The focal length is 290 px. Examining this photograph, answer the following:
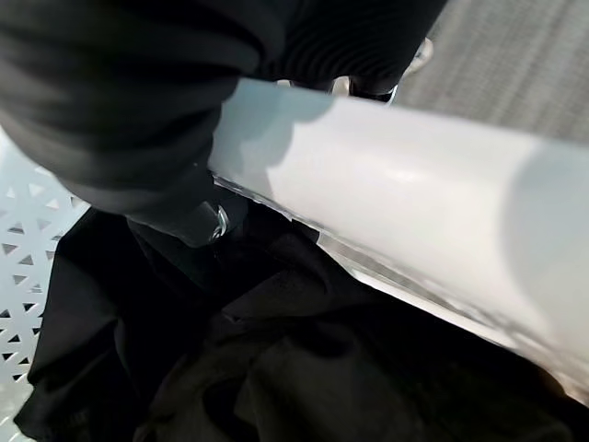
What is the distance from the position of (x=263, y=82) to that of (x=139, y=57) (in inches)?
1.24

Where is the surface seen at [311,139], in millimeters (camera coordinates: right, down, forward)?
(8, -23, 71)

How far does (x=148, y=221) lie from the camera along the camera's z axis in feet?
0.28

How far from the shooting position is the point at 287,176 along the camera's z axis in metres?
0.08

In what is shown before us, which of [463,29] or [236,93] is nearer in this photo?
[236,93]

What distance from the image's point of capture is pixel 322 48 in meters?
0.07

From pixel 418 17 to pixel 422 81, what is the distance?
84.0 cm

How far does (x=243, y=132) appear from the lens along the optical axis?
0.08 metres

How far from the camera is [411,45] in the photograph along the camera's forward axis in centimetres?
7.5

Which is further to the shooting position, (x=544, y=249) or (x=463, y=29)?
(x=463, y=29)

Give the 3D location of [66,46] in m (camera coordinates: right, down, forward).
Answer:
(-0.032, -0.028, 0.043)

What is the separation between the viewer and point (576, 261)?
0.05m

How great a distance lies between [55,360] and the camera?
121 mm

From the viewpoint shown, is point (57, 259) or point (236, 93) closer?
point (236, 93)

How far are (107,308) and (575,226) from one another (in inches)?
5.84

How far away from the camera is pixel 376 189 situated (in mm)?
66

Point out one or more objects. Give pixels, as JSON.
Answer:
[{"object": "black cloth", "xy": [275, 367]}]

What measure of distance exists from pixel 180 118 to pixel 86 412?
0.411ft
